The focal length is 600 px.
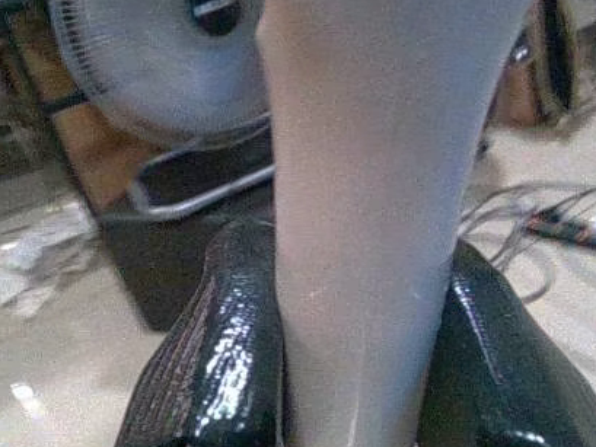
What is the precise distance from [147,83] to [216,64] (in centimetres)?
11.2

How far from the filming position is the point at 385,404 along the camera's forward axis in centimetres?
7.5

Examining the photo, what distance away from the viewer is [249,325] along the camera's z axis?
0.065 meters

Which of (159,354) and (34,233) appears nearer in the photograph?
(159,354)

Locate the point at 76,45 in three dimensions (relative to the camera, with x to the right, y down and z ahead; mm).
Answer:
(-313, -251, 826)

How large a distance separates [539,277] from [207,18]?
0.755m

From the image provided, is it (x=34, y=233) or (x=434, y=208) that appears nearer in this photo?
(x=434, y=208)

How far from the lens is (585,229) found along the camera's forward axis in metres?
1.169

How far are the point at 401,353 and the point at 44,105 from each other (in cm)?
115.0

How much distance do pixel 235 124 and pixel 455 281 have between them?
91.7cm

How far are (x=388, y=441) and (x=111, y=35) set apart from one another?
86.1cm

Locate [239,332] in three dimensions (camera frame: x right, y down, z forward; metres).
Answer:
(-0.006, 0.012, 0.064)

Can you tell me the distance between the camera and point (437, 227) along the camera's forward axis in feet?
0.202

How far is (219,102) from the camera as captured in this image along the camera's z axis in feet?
3.082

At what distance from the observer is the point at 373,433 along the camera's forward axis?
0.256 feet

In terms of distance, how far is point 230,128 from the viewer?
3.178ft

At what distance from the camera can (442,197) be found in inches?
2.34

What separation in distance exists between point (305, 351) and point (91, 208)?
1.226 m

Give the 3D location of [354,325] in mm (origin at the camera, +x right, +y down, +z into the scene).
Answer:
(6, 11, 65)

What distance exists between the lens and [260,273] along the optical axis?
0.073m
